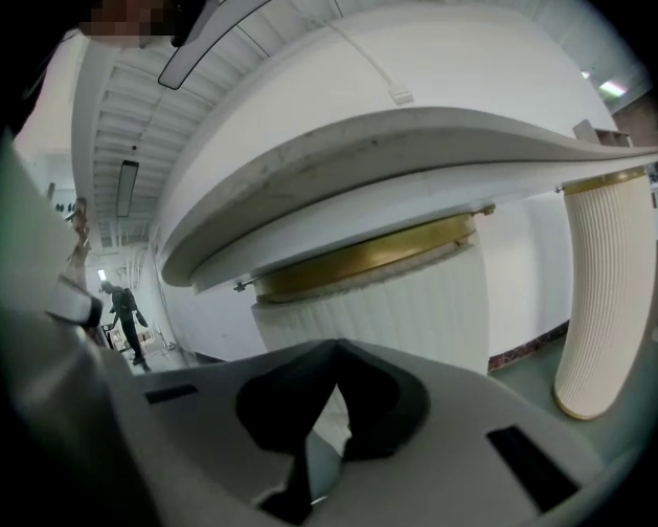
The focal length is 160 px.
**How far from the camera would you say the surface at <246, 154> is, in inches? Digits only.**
33.6

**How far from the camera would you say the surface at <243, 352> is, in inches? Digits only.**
44.2

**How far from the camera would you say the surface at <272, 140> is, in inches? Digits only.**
30.0

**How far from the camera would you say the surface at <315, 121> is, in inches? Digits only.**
25.5

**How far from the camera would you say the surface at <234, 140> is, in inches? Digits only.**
35.1

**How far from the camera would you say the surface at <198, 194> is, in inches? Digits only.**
44.9

